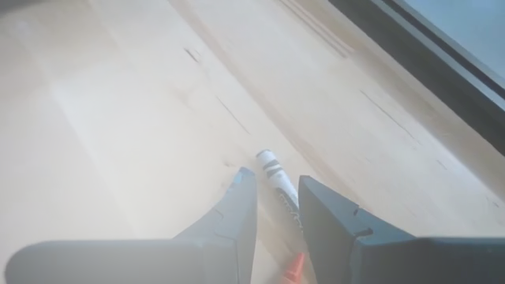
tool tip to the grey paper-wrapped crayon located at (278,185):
1.5 centimeters.
